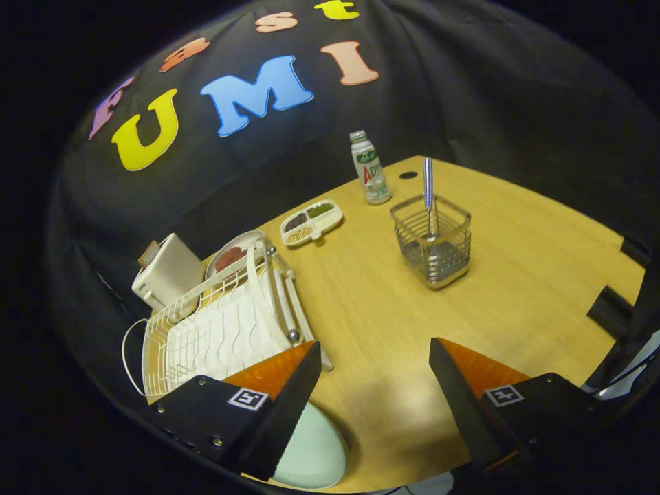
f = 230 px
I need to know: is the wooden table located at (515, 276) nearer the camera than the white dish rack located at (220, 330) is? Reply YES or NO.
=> YES
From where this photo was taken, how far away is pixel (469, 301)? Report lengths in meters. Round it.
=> 0.22 meters, roughly.
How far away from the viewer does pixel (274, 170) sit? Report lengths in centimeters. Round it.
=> It's about 74 centimeters away.
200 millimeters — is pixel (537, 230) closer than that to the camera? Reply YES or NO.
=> NO
